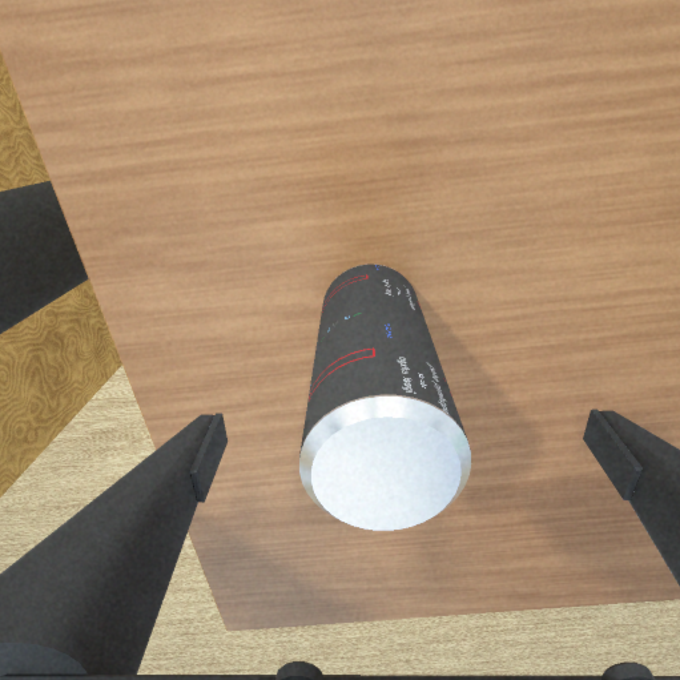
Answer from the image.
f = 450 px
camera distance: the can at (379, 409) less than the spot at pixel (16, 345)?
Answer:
Yes.
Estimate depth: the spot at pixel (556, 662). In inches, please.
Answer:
59.3
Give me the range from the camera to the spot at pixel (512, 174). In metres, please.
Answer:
0.222
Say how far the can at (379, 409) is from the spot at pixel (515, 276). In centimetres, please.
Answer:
15.6
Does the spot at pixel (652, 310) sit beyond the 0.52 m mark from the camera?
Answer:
No.
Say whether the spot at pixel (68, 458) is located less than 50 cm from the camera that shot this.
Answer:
No.
